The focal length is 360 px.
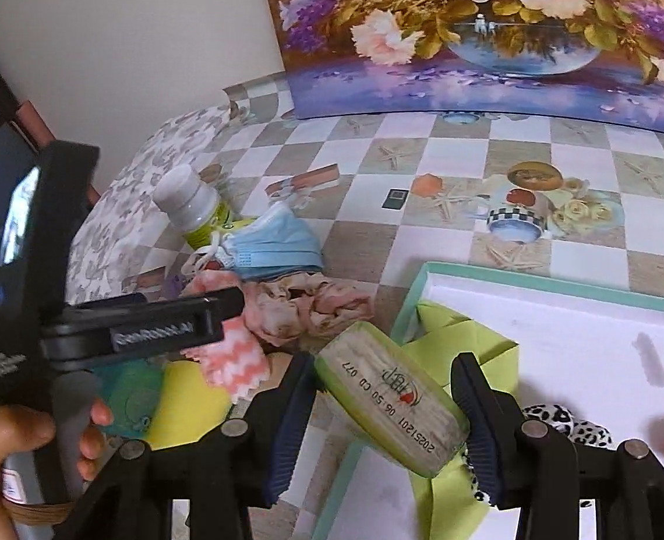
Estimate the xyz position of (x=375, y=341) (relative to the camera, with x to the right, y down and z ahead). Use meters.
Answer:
(0.012, 0.021, 0.102)

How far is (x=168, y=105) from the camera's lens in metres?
0.735

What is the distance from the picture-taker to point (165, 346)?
0.464ft

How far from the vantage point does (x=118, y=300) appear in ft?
0.751

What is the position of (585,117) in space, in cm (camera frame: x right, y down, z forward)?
(27.4, -17.1, 29.5)

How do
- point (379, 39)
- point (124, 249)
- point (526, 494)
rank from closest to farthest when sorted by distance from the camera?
point (526, 494) → point (379, 39) → point (124, 249)

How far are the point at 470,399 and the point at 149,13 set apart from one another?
2.710 feet

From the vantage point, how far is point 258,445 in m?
0.076

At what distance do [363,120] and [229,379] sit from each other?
346mm

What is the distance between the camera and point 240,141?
52.4 cm

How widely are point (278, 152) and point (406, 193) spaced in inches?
8.33

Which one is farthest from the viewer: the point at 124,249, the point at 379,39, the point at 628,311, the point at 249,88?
the point at 249,88

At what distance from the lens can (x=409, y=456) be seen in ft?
0.280

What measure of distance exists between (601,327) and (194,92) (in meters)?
0.804

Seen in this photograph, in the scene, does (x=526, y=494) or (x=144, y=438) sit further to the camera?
(x=144, y=438)

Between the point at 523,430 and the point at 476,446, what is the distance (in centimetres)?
1.9

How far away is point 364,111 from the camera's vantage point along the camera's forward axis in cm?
43.3

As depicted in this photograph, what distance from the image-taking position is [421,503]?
184mm

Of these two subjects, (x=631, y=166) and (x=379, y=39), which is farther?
(x=379, y=39)

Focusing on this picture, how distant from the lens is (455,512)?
160mm

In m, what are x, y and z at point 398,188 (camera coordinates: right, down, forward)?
(0.064, -0.080, 0.340)

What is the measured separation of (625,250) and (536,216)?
3.28 inches

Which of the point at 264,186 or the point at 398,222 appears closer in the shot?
the point at 398,222
